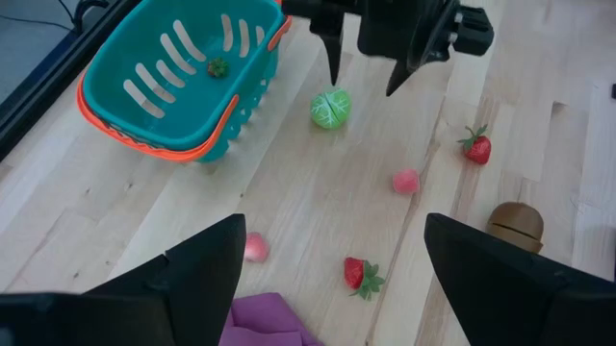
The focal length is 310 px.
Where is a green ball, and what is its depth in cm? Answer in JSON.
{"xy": [330, 105], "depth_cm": 37.6}
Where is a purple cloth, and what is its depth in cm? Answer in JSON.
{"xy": [264, 323], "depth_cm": 30.6}
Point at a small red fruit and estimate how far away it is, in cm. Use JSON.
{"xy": [477, 145], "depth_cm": 37.1}
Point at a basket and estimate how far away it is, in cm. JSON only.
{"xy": [174, 111], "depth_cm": 41.7}
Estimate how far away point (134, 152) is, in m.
0.395
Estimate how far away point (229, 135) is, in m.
0.363
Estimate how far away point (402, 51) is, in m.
0.221
